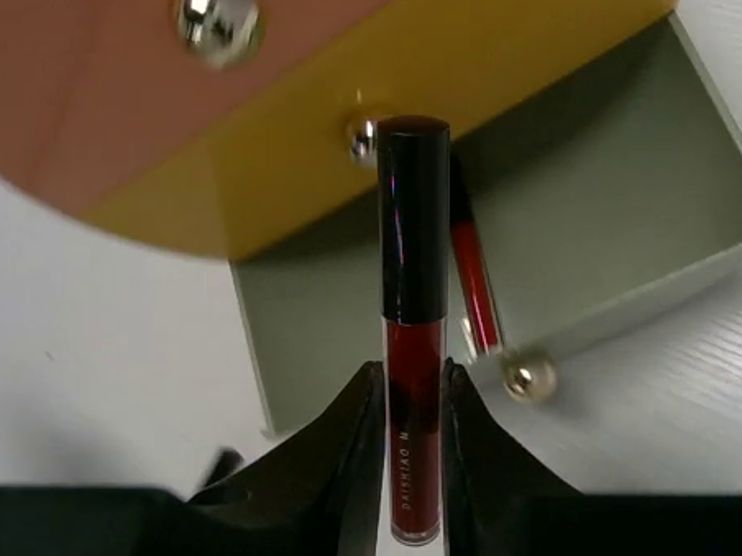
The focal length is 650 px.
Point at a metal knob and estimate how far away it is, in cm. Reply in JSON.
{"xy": [217, 20], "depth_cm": 15.2}
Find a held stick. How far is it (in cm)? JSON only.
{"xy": [412, 233], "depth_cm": 12.1}
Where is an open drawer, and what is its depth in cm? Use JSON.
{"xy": [641, 184], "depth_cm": 27.3}
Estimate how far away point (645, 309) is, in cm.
26.0
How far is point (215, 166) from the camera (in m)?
0.221
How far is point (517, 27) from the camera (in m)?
0.202
